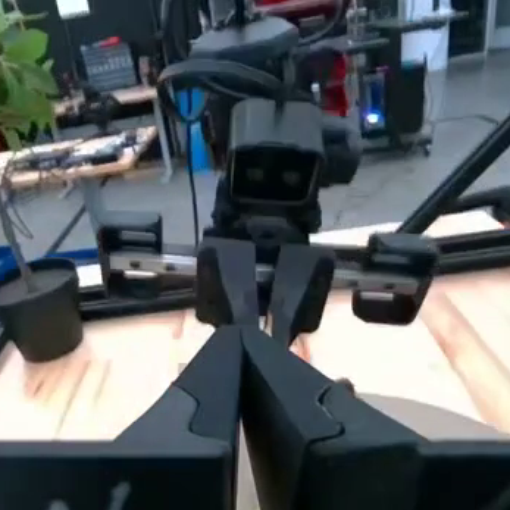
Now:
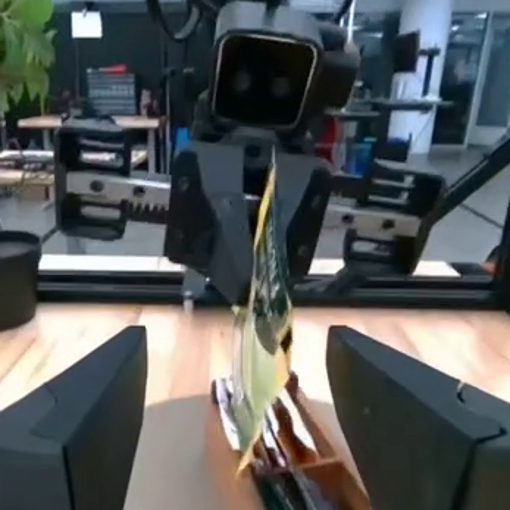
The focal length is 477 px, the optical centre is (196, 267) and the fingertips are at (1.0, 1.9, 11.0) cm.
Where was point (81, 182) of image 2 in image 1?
[122, 262]
